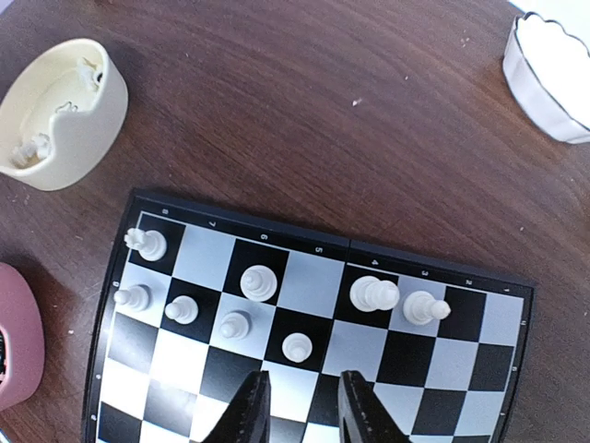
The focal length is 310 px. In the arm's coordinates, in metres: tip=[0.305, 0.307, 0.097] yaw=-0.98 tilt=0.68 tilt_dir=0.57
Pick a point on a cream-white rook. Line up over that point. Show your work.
Cream-white rook: pixel (371, 294)
Going straight down, the gripper lands at: (302, 354)
Gap right in the picture ≈ 0.031 m
Gap up in the picture ≈ 0.031 m
Picture right, in the arm's axes = (cos(yaw), sin(yaw)) = (cos(-0.98), sin(-0.98)) = (0.557, -0.830)
Picture up, in the arm's axes = (-sin(yaw), cos(yaw)) = (0.830, 0.557)
Move = gap right × picture right + gap up × picture up = 0.031 × (0.557, -0.830) + 0.031 × (0.830, 0.557) = (0.043, -0.008) m
Goal = tip + move = (0.305, 0.307) + (0.043, -0.008) = (0.348, 0.299) m
Length of the move = √(0.043² + (-0.008)²) = 0.044 m
Lined up to begin with (within 0.02 m)? 0.044 ≥ 0.02, so no
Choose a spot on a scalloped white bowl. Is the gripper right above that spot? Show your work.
Scalloped white bowl: pixel (546, 66)
Going straight down, the gripper lands at: (302, 354)
Gap right in the picture ≈ 0.256 m
Gap up in the picture ≈ 0.234 m
Picture right, in the arm's axes = (cos(yaw), sin(yaw)) = (cos(-0.98), sin(-0.98)) = (0.557, -0.830)
Picture up, in the arm's axes = (-sin(yaw), cos(yaw)) = (0.830, 0.557)
Move = gap right × picture right + gap up × picture up = 0.256 × (0.557, -0.830) + 0.234 × (0.830, 0.557) = (0.337, -0.082) m
Goal = tip + move = (0.305, 0.307) + (0.337, -0.082) = (0.642, 0.225) m
Length of the move = √(0.337² + (-0.082)²) = 0.347 m
Lined up (within 0.02 m)? 0.347 ≥ 0.02, so no
